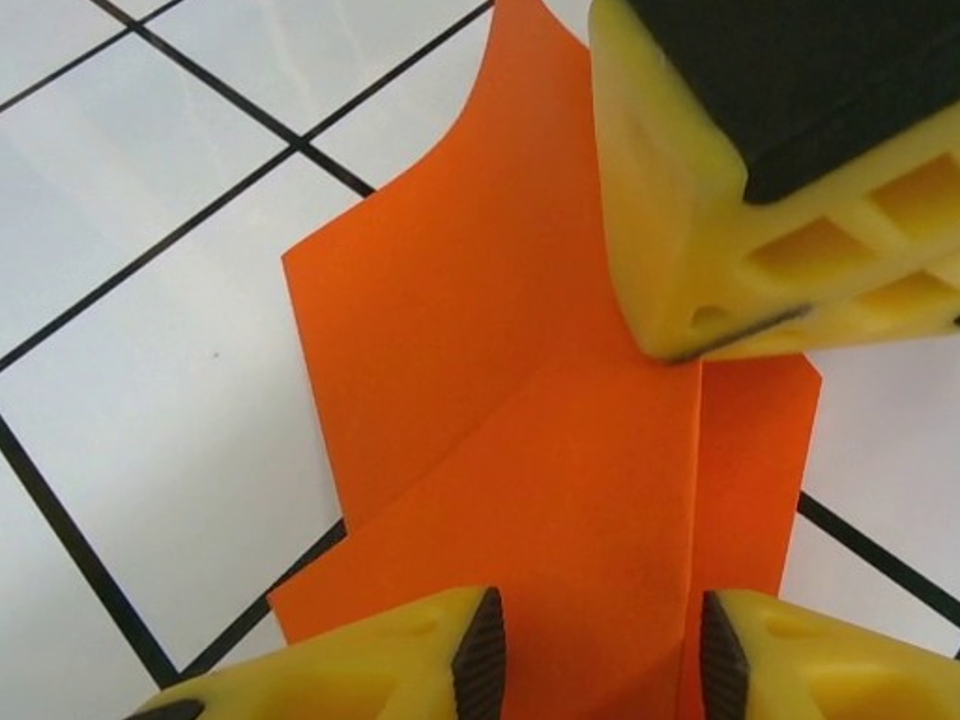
[INFO] fingertip-to-orange paper @ x=489, y=416 lateral offset: left by 22 millimetres
[INFO] the orange paper @ x=489, y=416 offset from fingertips along pointing direction: 55 millimetres
